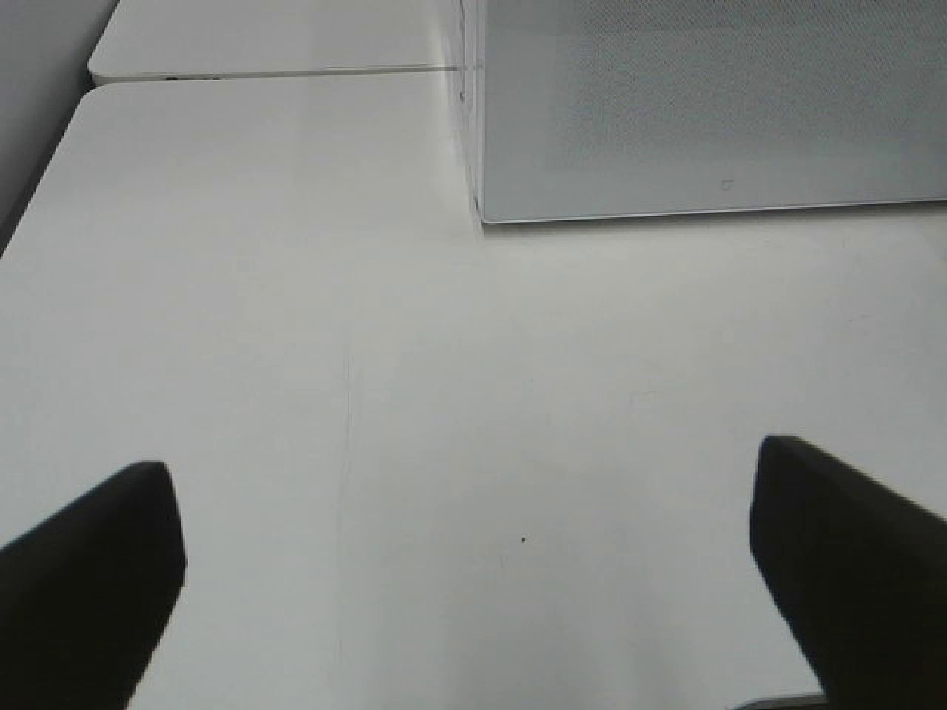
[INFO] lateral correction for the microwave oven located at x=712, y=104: right
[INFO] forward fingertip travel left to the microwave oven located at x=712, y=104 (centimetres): 38.5
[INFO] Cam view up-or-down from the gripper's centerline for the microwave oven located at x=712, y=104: up
